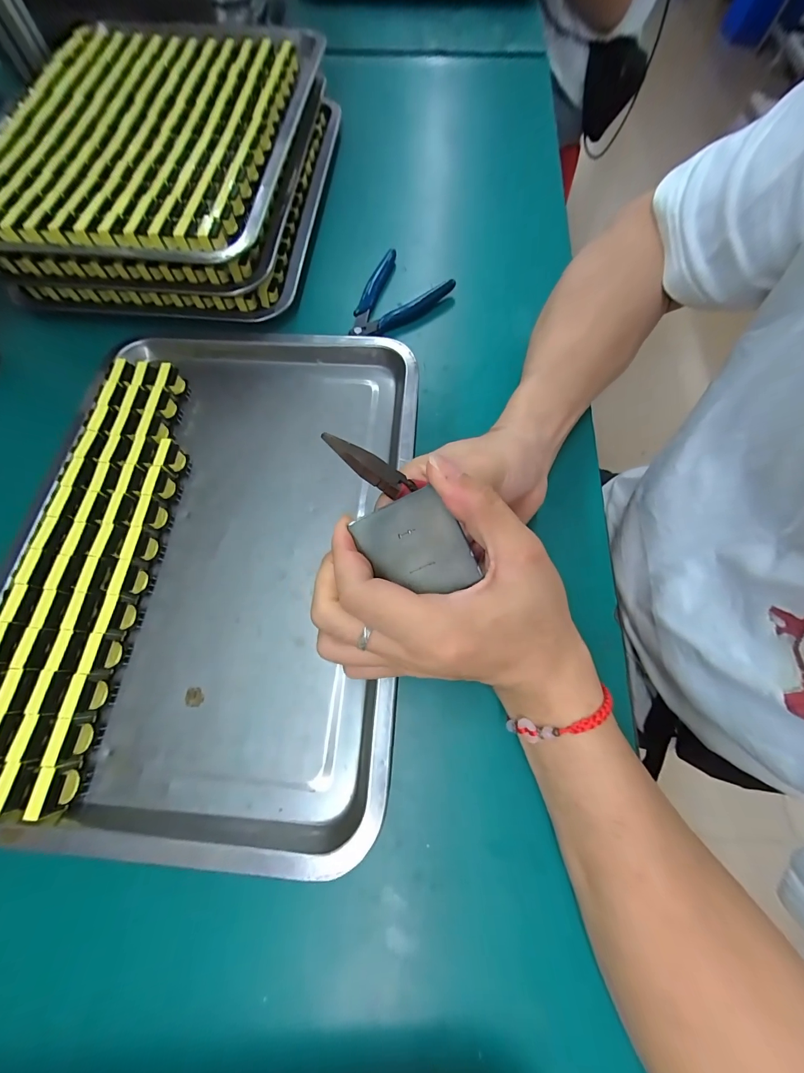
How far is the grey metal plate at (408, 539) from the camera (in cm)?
16.6
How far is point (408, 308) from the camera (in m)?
0.344
